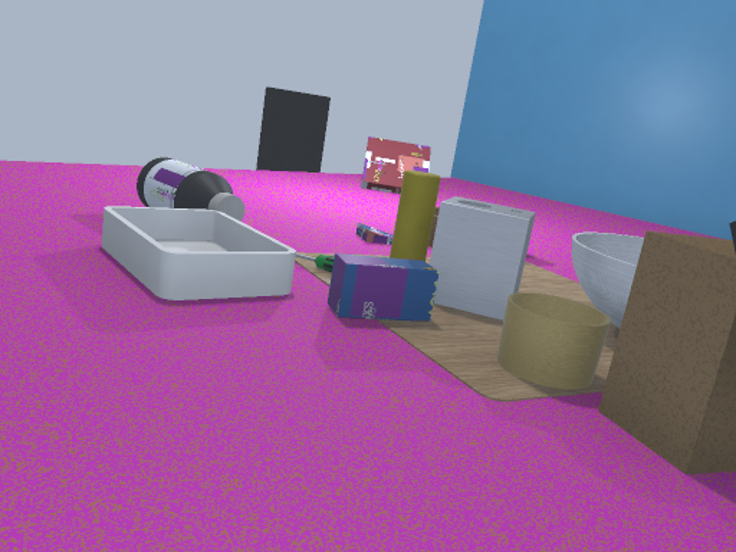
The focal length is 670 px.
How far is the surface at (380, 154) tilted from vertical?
53 deg
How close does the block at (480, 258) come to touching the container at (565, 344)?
6.0 centimeters
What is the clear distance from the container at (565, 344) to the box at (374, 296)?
5.8 centimeters
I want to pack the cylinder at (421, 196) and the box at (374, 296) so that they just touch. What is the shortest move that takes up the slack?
7.6 centimeters
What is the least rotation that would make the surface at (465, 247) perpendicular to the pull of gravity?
90 deg
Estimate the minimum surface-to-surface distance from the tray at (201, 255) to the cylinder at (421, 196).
10.8 centimeters
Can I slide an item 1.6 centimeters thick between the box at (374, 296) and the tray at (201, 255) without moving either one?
Yes
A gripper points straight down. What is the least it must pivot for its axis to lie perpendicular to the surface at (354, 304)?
90 deg
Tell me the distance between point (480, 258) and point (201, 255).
19.9 centimeters
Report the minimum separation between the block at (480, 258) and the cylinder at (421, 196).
1.6 centimeters
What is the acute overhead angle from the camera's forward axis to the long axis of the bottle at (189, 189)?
46 deg
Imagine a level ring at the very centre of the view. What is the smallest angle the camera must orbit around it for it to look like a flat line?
14 deg
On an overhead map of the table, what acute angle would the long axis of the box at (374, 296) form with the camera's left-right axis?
19 deg
